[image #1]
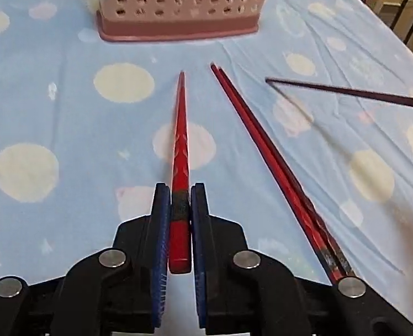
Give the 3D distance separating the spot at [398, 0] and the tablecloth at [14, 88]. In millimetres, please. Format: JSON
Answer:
{"answer_mm": 2849}
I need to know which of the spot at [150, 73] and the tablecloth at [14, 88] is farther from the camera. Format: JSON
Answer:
{"answer": "spot at [150, 73]"}
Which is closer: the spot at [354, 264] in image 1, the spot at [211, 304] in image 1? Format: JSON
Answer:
{"answer": "spot at [211, 304] in image 1"}
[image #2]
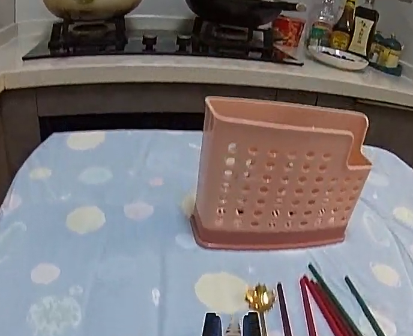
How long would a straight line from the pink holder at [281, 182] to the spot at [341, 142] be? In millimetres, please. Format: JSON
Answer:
{"answer_mm": 71}
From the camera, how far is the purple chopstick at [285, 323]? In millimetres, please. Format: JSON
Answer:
{"answer_mm": 300}
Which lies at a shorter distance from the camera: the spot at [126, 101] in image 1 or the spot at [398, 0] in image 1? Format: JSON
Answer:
{"answer": "spot at [126, 101] in image 1"}
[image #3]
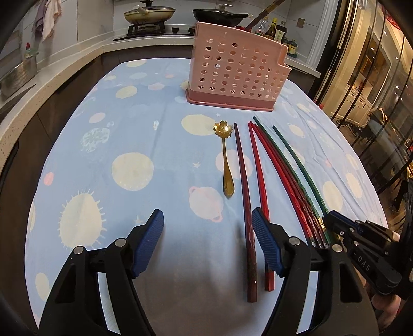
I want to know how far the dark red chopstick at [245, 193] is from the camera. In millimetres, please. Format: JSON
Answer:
{"answer_mm": 168}
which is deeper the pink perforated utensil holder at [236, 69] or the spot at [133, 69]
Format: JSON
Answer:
{"answer": "spot at [133, 69]"}
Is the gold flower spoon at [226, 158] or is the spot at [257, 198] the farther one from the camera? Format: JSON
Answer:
{"answer": "gold flower spoon at [226, 158]"}
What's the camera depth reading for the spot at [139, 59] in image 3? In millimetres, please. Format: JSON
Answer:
{"answer_mm": 580}
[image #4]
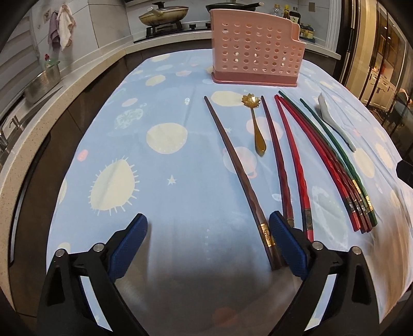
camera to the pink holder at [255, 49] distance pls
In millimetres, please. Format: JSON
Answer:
{"answer_mm": 208}
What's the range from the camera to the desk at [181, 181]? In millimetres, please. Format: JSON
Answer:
{"answer_mm": 147}
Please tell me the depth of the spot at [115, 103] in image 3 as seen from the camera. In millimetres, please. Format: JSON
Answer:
{"answer_mm": 236}
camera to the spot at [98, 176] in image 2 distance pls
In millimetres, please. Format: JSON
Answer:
{"answer_mm": 482}
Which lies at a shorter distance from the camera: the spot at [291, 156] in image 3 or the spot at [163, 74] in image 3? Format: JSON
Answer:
{"answer": "spot at [291, 156] in image 3"}
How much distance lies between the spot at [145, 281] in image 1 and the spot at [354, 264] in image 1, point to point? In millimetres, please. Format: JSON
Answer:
{"answer_mm": 209}
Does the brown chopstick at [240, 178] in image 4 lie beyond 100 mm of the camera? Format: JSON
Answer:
{"answer": true}
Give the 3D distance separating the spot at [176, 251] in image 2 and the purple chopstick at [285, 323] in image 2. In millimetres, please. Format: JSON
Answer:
{"answer_mm": 135}
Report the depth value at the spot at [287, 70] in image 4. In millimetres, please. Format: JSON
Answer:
{"answer_mm": 246}
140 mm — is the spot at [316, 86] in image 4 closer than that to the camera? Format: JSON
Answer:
{"answer": false}
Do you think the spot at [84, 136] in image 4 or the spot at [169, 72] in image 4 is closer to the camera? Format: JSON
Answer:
{"answer": "spot at [84, 136] in image 4"}
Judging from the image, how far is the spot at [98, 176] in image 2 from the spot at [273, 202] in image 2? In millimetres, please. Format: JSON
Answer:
{"answer_mm": 243}
